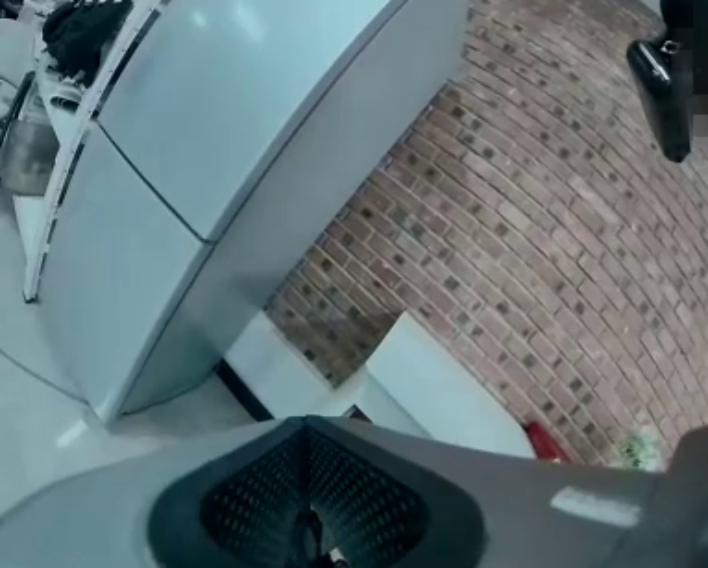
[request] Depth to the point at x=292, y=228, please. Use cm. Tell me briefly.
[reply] The point at x=292, y=228 appears at a camera distance of 69.8 centimeters.
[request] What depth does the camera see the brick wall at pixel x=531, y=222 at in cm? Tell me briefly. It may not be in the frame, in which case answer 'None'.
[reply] Measured from the camera, the brick wall at pixel x=531, y=222 is 84.8 centimeters away.
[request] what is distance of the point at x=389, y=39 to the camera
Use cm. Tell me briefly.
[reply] The distance from the camera to the point at x=389, y=39 is 41.3 centimeters.
